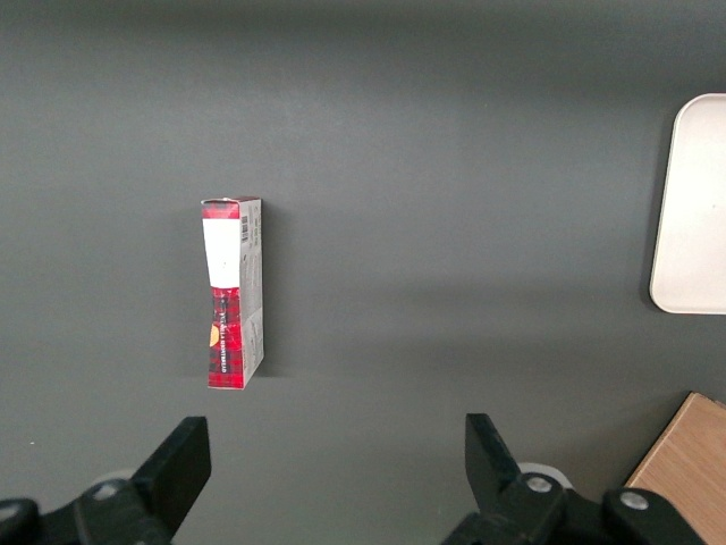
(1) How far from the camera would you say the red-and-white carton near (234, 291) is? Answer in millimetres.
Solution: 442 mm or so.
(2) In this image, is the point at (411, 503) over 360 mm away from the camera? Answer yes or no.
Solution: yes
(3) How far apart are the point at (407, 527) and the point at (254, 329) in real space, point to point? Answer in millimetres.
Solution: Around 354 mm, point to point.
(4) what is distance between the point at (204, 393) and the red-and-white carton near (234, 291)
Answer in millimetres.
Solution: My estimate is 202 mm.
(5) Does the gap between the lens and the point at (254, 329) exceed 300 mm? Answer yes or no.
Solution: yes
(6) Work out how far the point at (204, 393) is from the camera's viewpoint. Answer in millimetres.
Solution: 570 mm or so.
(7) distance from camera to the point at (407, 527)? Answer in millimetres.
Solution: 605 mm or so.
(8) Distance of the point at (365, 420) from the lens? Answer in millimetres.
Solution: 572 mm from the camera.
